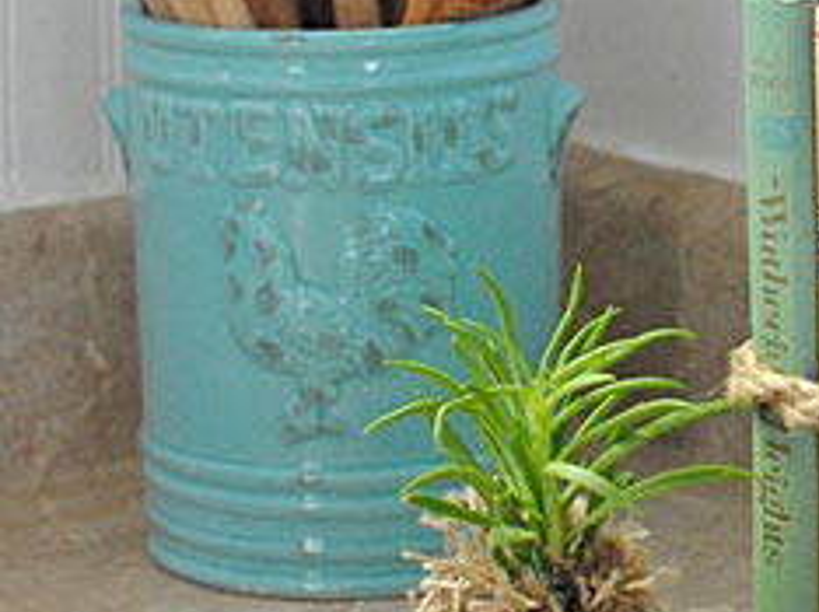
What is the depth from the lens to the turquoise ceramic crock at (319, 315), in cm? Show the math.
Edge pixels: (333, 29), (333, 601)
True span across the line of sight ≈ 15.8 cm
Span in the image = 601 - 29 = 572 px
Focal length ≈ 5030 px
Depth = focal length * true span / span in the image = 5030 * 15.8 / 572 = 138.9 cm
